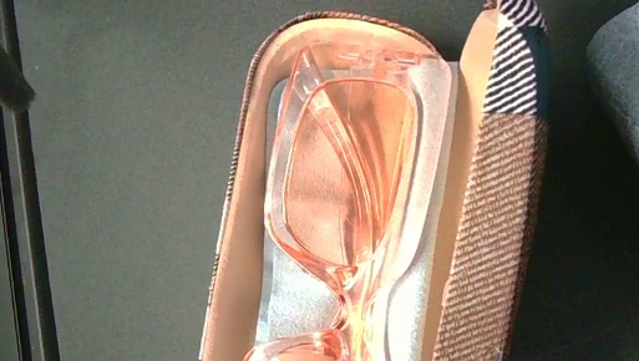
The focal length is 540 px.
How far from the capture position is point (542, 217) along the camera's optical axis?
14.7cm

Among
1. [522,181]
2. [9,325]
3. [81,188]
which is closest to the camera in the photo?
[522,181]

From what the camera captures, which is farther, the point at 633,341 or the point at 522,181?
the point at 633,341

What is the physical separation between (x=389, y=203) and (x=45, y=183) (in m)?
0.19

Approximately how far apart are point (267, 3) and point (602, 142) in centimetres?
12.5

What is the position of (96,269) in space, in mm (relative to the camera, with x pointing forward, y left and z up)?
(239, 95, -39)

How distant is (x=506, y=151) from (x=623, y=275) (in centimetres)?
7.3

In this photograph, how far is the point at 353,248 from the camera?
0.14m

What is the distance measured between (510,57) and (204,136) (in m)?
0.14

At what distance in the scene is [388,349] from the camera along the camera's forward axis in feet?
0.45

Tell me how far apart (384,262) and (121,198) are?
136 mm

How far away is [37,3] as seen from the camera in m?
0.27

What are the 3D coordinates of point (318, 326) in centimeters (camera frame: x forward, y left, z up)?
(14.5, 0.0, -4.0)

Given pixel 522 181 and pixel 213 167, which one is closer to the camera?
pixel 522 181

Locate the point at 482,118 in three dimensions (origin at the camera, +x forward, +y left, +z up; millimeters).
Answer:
(91, -28, 11)

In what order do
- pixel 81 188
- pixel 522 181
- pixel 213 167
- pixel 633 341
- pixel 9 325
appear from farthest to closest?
pixel 9 325 > pixel 81 188 > pixel 213 167 > pixel 633 341 > pixel 522 181

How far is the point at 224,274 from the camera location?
15.3 cm

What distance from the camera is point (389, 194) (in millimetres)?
142

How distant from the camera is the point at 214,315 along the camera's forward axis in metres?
0.15

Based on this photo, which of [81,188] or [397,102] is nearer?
[397,102]

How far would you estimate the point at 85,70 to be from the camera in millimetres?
250

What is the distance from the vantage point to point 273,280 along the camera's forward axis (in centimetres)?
15.0

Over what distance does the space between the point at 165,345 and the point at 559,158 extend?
16.3 cm
